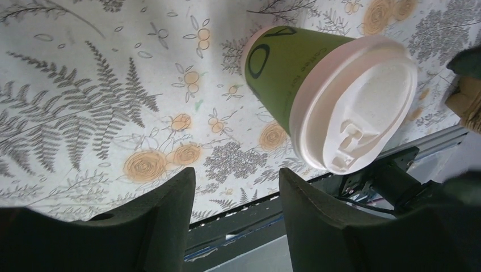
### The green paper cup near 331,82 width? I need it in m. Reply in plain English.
The breadth of the green paper cup near 331,82 is about 0.107 m.

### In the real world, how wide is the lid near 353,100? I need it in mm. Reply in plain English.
The span of the lid near 353,100 from edge to edge is 81 mm.

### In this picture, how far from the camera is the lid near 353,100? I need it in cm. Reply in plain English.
The distance between the lens and the lid near 353,100 is 13.1 cm.

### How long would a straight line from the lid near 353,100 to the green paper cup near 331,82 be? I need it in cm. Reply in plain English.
The vector from the lid near 353,100 to the green paper cup near 331,82 has a length of 1.7 cm.

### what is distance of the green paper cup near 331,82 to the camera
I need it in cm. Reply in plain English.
Measured from the camera, the green paper cup near 331,82 is 12.5 cm away.

